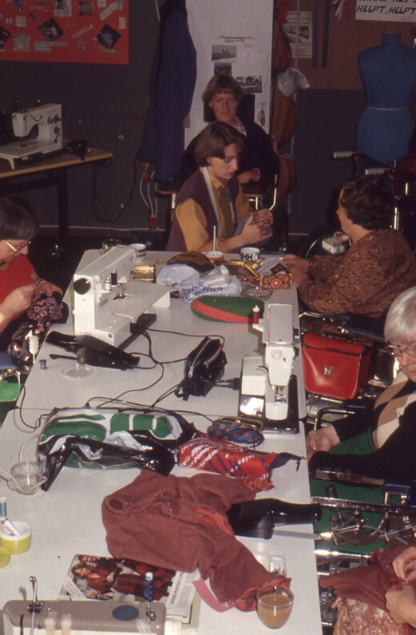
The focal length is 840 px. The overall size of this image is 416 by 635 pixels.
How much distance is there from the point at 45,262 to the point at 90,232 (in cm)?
78

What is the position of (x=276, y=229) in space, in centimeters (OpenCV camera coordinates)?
(47, -60, 573)

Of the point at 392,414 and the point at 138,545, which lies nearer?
the point at 138,545

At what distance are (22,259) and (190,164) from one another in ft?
6.00

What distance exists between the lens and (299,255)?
20.0 feet

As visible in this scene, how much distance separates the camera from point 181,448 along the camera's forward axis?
235cm

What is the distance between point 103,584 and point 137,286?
1674mm

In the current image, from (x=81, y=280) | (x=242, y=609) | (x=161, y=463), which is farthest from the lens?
(x=81, y=280)

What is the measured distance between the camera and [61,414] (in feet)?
8.14

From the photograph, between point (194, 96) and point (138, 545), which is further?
point (194, 96)

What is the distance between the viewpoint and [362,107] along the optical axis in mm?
6356

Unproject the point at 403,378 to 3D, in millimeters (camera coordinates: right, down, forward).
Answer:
(648, 201, 2796)

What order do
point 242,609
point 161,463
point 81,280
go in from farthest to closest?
point 81,280, point 161,463, point 242,609

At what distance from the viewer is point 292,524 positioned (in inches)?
83.2

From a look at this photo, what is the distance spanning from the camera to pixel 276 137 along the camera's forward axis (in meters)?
6.11

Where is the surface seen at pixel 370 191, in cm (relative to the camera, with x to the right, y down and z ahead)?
(71, -55, 368)

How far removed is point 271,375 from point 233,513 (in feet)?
1.86

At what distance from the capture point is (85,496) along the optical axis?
221cm

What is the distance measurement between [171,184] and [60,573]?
3539 millimetres

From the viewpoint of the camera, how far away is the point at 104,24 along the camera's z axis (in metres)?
6.22

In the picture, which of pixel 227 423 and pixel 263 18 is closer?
pixel 227 423

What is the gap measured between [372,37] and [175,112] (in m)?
1.67

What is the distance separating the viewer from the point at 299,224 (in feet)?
22.1
